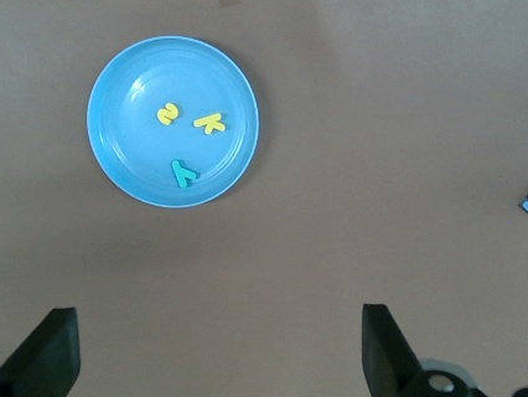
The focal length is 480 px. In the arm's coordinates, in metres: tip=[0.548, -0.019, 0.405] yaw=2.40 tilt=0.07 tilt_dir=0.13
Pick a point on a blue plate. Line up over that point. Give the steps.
Blue plate: at (119, 165)
Spot straight below the gripper: (260, 135)
Gap right in the picture ≈ -0.167 m
Gap up in the picture ≈ -0.031 m
Picture right, in the arm's axes = (cos(yaw), sin(yaw)) = (cos(2.40), sin(2.40)) = (-0.737, 0.675)
Picture up, in the arm's axes = (-sin(yaw), cos(yaw)) = (-0.675, -0.737)
Move = gap right × picture right + gap up × picture up = -0.167 × (-0.737, 0.675) + (-0.031) × (-0.675, -0.737) = (0.144, -0.090) m
Target = tip + move = (0.548, -0.019) + (0.144, -0.090) = (0.692, -0.109) m
Distance to move = √(0.144² + (-0.090)²) = 0.170 m
Already lined up (within 0.02 m)? 0.170 ≥ 0.02, so no
